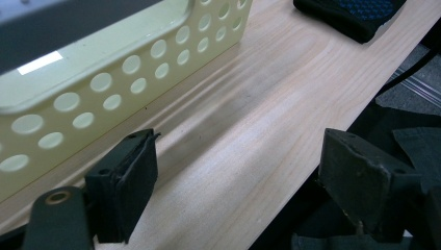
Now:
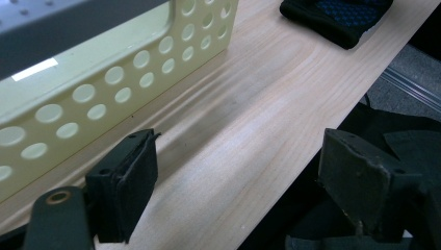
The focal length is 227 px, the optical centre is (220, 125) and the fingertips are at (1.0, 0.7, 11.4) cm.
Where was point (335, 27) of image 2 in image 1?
[350, 20]
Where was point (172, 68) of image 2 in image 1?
[187, 59]
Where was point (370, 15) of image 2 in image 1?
[387, 8]
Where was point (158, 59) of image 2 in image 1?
[174, 50]
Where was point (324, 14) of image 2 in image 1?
[340, 7]
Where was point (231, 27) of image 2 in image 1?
[246, 19]
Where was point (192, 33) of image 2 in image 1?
[209, 24]
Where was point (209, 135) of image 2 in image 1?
[224, 128]
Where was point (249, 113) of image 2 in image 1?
[263, 106]
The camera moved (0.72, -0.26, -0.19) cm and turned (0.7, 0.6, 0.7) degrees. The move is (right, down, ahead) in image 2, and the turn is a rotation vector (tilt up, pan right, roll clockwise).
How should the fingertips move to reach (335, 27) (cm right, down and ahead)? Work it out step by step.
Same point in image 1: (350, 20)
Lens distortion: small
With the camera's turn undone = (350, 20) rotated by (-0.7, -0.6, -0.7) degrees = (345, 22)
Parallax in x = 345 − 335 = 10 px
Pixels from centre = 345 − 220 = 125 px
Depth = (focal length × move right − pixels from centre × move ahead) / parallax = (227 × 0.72 − 125 × (-0.19)) / 10 = (163.44 − (-23.75)) / 10 = 187.19 / 10 = 18.7 cm
Right of the camera = (x − centre x) × depth / focal length = (335 − 220) × 18.7 / 227 = 9.5 cm
Down from the camera = (y − centre y) × depth / focal length = (27 − 125) × 18.7 / 227 = -8.1 cm
Offset = (right, down, depth) − fingertips = (9.5, -8.1, 18.7) − (1.0, 0.7, 11.4) = (8.5, -8.8, 7.3) cm
Is that point where the fingertips would close? no
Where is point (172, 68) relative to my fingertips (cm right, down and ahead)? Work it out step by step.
Same point in image 1: (187, 59)
Lens distortion: small
With the camera's turn undone = (187, 59) rotated by (-0.7, -0.6, -0.7) degrees = (184, 62)
Parallax in x = 184 − 172 = 12 px
Pixels from centre = 184 − 220 = -36 px
Depth = (focal length × move right − pixels from centre × move ahead) / parallax = (227 × 0.72 − (-36) × (-0.19)) / 12 = (163.44 − 6.84) / 12 = 156.6 / 12 = 13.0 cm
Right of the camera = (x − centre x) × depth / focal length = (172 − 220) × 13.0 / 227 = -2.7 cm
Down from the camera = (y − centre y) × depth / focal length = (68 − 125) × 13.0 / 227 = -3.3 cm
Offset = (right, down, depth) − fingertips = (-2.7, -3.3, 13.0) − (1.0, 0.7, 11.4) = (-3.7, -4.0, 1.6) cm
Is that point where the fingertips would close? no
